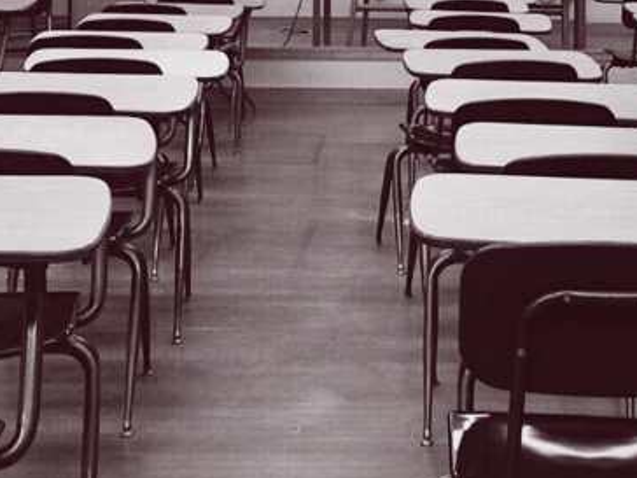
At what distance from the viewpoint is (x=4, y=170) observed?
316cm

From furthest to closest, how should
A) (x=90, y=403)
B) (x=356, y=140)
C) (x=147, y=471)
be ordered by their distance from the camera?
(x=356, y=140) > (x=147, y=471) > (x=90, y=403)

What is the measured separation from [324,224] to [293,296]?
45.4 inches

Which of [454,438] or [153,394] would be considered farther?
[153,394]

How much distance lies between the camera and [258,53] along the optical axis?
33.9ft

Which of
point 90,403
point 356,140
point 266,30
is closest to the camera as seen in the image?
point 90,403

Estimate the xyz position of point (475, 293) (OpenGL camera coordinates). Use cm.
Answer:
(19, -7, -213)

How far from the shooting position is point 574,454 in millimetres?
2366

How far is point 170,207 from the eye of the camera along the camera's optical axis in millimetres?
4852

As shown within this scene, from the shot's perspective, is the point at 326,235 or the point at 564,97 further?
the point at 326,235

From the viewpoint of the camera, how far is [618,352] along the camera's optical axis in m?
2.13

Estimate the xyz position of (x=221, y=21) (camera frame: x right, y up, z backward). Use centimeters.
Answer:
(-38, 85, -690)

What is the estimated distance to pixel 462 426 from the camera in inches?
100

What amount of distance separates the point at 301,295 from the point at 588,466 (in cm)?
288

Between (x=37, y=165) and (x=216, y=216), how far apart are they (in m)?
3.26

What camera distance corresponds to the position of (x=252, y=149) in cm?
811

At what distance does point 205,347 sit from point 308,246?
1.39m

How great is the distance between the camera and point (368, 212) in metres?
6.52

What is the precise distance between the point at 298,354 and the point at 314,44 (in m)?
6.27

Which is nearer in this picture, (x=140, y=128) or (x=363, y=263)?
(x=140, y=128)

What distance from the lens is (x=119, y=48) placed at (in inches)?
226

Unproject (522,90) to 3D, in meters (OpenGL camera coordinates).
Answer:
(0.53, 0.39, -4.56)

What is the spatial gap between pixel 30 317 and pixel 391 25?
10.1 meters
